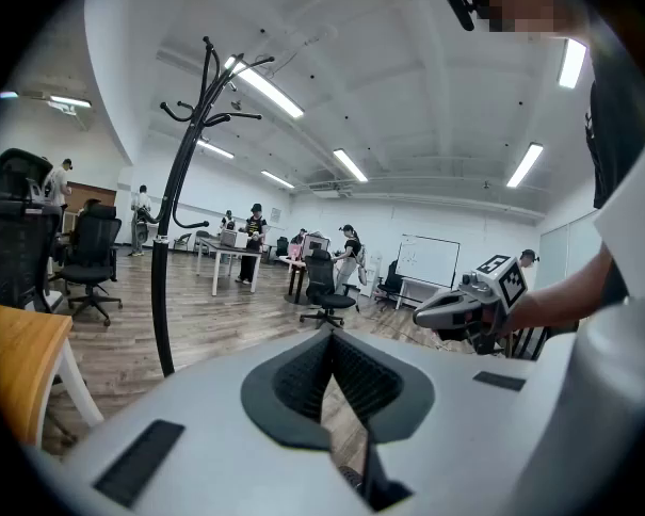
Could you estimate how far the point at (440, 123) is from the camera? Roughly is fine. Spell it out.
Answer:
one hundred ninety-six centimetres
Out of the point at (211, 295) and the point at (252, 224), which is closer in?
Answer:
the point at (211, 295)
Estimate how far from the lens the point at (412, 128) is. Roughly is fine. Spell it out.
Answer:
two hundred thirty-six centimetres
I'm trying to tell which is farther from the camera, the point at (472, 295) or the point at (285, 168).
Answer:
the point at (285, 168)
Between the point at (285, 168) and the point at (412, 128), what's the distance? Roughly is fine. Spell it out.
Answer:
three hundred eighty-two centimetres
